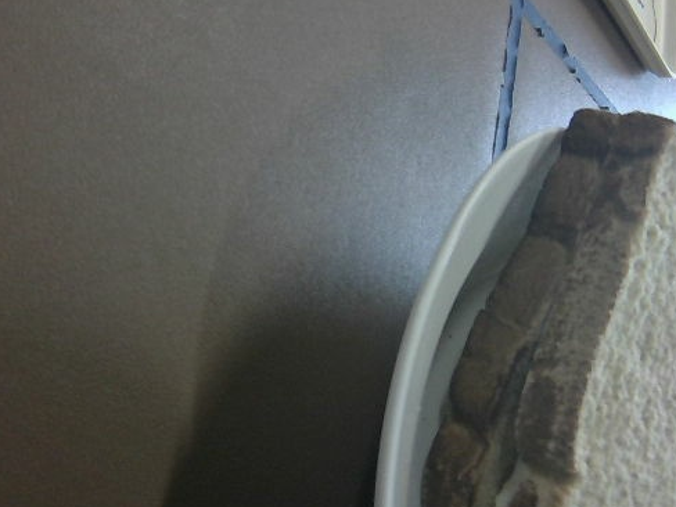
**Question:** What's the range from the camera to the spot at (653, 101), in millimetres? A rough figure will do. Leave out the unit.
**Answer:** 406

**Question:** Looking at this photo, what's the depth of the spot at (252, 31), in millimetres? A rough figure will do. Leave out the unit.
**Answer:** 187

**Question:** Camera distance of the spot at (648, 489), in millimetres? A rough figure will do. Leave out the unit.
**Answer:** 175

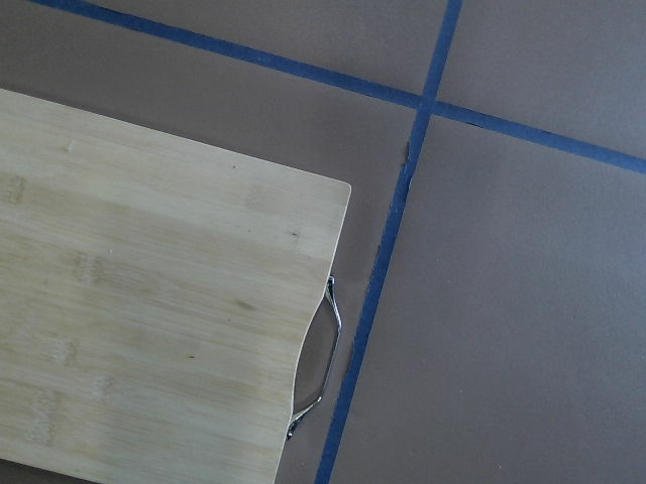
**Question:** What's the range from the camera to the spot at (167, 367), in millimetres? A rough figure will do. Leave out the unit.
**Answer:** 308

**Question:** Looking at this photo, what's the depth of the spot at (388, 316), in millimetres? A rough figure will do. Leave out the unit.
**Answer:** 334

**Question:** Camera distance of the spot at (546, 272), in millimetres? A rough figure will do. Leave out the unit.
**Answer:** 339

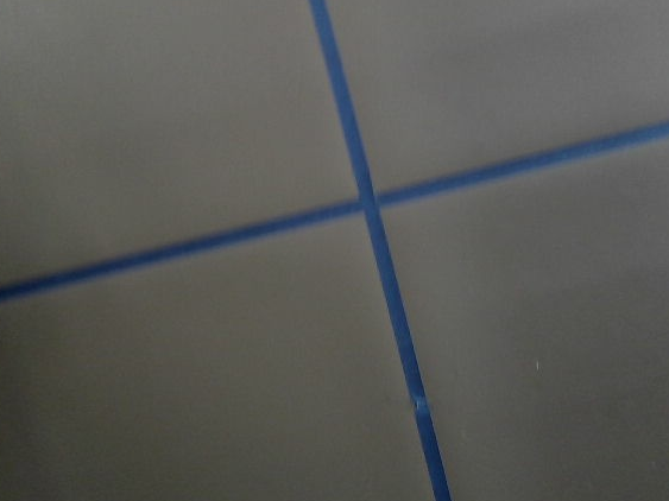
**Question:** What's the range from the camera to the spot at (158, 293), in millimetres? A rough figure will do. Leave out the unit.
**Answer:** 373

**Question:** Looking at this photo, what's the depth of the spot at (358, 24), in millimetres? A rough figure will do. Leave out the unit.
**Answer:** 349

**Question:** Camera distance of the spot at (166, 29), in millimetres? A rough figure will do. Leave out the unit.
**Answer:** 361

